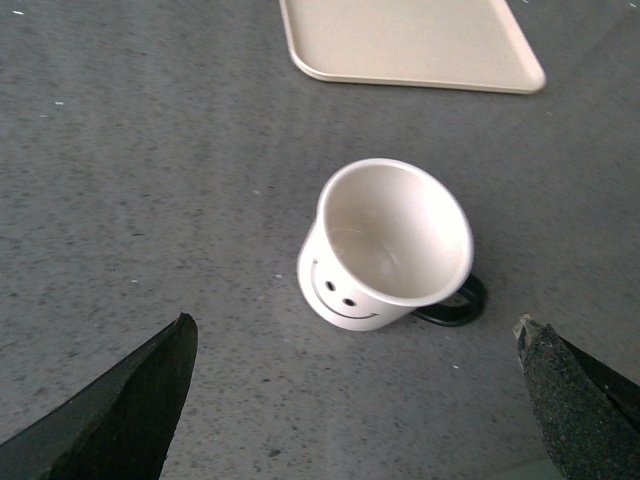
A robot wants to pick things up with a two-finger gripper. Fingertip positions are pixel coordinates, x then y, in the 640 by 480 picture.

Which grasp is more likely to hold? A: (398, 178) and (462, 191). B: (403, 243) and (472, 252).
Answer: B

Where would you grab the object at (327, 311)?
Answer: [[390, 271], [412, 355]]

